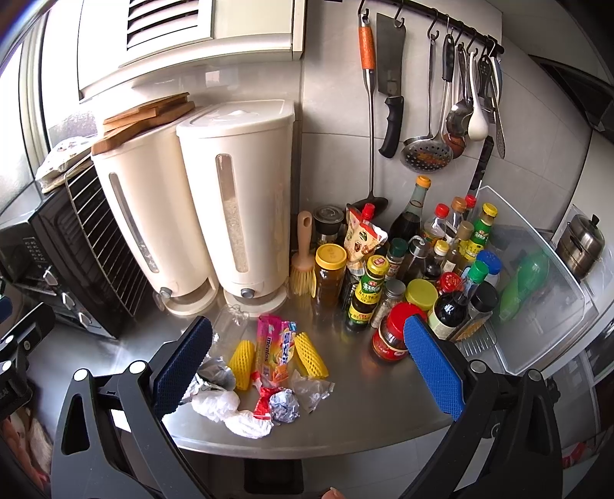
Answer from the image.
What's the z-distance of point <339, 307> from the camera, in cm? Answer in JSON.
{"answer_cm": 52}
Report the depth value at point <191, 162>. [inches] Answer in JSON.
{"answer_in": 11}
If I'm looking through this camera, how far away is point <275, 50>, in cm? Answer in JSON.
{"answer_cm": 25}
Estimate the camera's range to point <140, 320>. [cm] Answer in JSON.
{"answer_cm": 45}
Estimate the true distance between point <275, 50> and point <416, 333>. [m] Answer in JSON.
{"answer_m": 0.38}
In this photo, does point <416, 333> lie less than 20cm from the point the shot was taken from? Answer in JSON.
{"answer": true}
